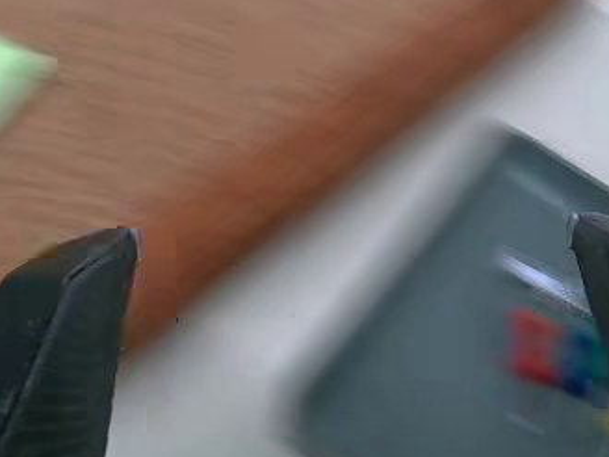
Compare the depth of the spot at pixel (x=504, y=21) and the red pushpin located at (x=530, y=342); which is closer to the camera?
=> the red pushpin located at (x=530, y=342)
